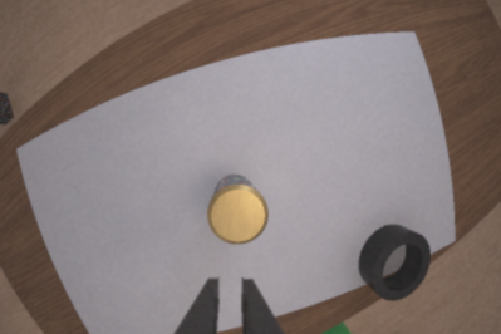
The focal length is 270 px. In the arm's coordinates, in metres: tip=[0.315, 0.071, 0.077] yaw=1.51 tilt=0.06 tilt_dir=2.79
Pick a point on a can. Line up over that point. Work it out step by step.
Can: pixel (237, 210)
Where the gripper would land: (229, 227)
Gap right in the image ≈ 0.007 m
Gap up in the image ≈ 0.014 m
Image right, in the arm's axes = (cos(yaw), sin(yaw)) = (cos(1.51), sin(1.51)) = (0.061, 0.998)
Image up, in the arm's axes = (-sin(yaw), cos(yaw)) = (-0.998, 0.061)
Move = gap right × image right + gap up × image up = 0.007 × (0.061, 0.998) + 0.014 × (-0.998, 0.061) = (-0.014, 0.008) m
New position = tip + move = (0.315, 0.071) + (-0.014, 0.008) = (0.301, 0.079) m
Length of the move = √((-0.014)² + 0.008²) = 0.016 m
Lined up already (within 0.02 m)? 0.016 < 0.02, so yes
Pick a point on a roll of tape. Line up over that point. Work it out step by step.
Roll of tape: pixel (404, 273)
Where the gripper would land: (229, 227)
Gap right in the image ≈ 0.287 m
Gap up in the image ≈ -0.111 m
Image right, in the arm's axes = (cos(yaw), sin(yaw)) = (cos(1.51), sin(1.51)) = (0.061, 0.998)
Image up, in the arm's axes = (-sin(yaw), cos(yaw)) = (-0.998, 0.061)
Move = gap right × image right + gap up × image up = 0.287 × (0.061, 0.998) + (-0.111) × (-0.998, 0.061) = (0.128, 0.280) m
New position = tip + move = (0.315, 0.071) + (0.128, 0.280) = (0.443, 0.351) m
Length of the move = √(0.128² + 0.280²) = 0.308 m
Lined up already (within 0.02 m)? 0.308 ≥ 0.02, so no
